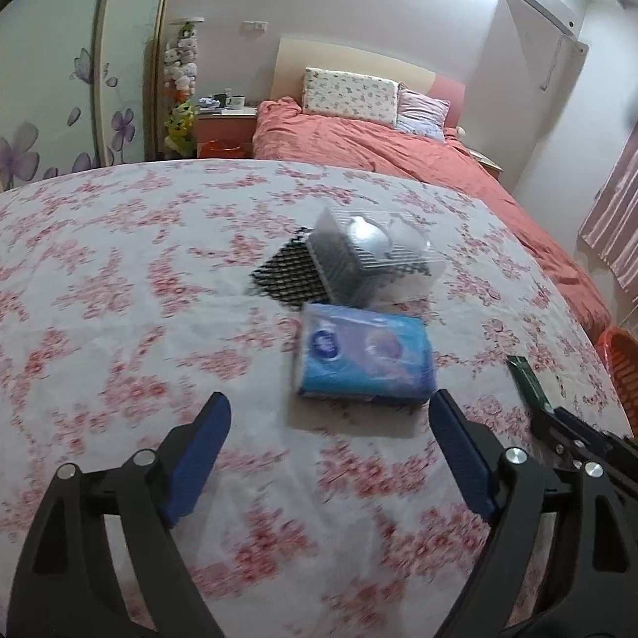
Operator: How long is the blue soft tissue pack at [363, 355] please? Reply in plain English.
Robot: Estimated 73 mm.
Operator: If I'm looking through this camera, how far away is the blue soft tissue pack at [363, 355]? Reply in plain English.
Robot: About 155 mm from the camera.
